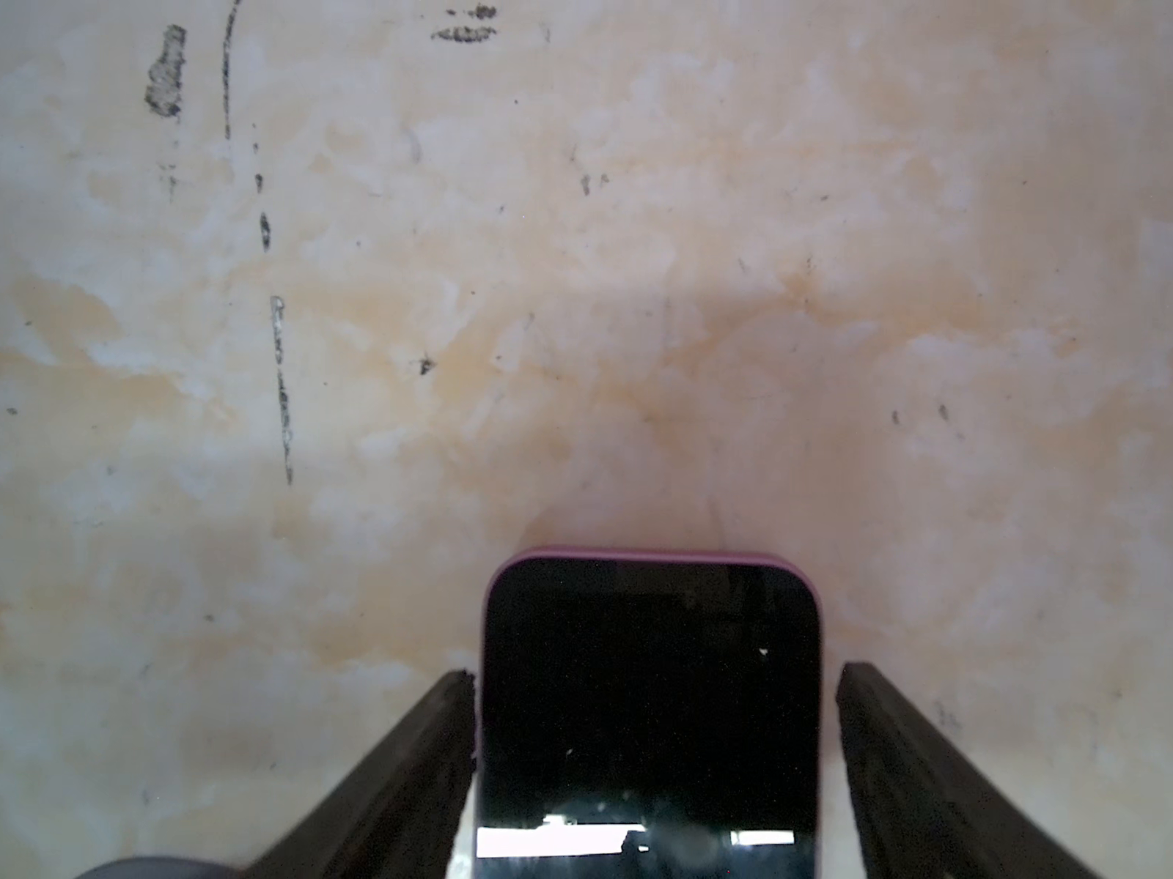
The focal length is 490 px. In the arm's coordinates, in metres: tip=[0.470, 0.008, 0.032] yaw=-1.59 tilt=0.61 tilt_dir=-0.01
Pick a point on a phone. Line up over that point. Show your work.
Phone: at (650, 694)
Spot straight below the gripper: (656, 697)
Offset right in the image ≈ -0.001 m
Offset up in the image ≈ 0.001 m
Image right, in the arm's axes = (cos(yaw), sin(yaw)) = (cos(-1.59), sin(-1.59)) = (-0.019, -1.000)
Image up, in the arm's axes = (-sin(yaw), cos(yaw)) = (1.000, -0.019)
Move = offset right · image right + offset up · image up = -0.001 · (-0.019, -1.000) + 0.001 · (1.000, -0.019) = (0.001, 0.001) m
Target = tip + move = (0.470, 0.008) + (0.001, 0.001) = (0.471, 0.009) m
Distance to move = √(0.001² + 0.001²) = 0.001 m
Lined up already (within 0.02 m)? 0.001 < 0.02, so yes
